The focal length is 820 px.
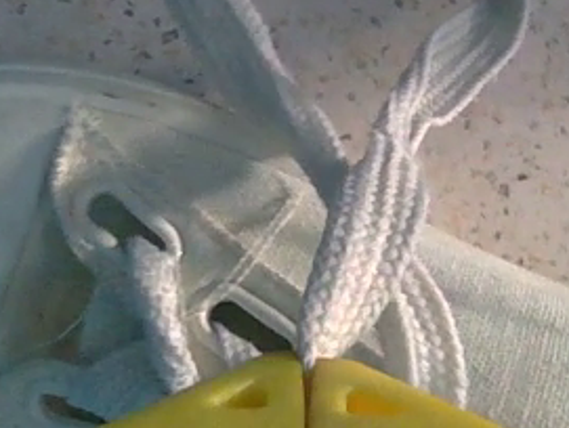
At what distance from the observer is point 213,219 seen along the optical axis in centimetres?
15.6

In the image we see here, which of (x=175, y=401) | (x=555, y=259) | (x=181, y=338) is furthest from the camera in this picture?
(x=555, y=259)

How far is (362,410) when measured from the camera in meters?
0.084

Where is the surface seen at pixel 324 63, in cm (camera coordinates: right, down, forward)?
(1.0, -3.9, 20.7)

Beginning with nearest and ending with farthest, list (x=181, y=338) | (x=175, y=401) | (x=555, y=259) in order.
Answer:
(x=175, y=401) < (x=181, y=338) < (x=555, y=259)

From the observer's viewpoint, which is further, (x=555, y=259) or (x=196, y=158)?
(x=555, y=259)

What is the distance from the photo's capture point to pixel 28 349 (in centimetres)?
16.2

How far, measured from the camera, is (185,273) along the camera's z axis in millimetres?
153

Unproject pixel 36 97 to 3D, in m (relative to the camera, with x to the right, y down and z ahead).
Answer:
(-0.050, -0.024, 0.163)

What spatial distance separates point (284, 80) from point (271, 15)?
0.086m

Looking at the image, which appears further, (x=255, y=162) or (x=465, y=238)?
(x=465, y=238)

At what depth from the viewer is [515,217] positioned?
0.206m

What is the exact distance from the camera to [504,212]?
206 mm

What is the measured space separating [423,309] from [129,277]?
53mm

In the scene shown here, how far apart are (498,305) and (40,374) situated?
87 millimetres

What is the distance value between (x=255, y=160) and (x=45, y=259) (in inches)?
1.75

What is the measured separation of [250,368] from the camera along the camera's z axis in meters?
0.089

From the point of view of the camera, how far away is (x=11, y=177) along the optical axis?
0.159m

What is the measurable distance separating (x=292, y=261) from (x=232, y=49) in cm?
4.4

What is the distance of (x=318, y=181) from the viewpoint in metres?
0.128

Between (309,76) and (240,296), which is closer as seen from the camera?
(240,296)

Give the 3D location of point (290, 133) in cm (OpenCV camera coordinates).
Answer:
(0.1, -1.3, 12.7)

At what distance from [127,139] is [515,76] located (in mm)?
102
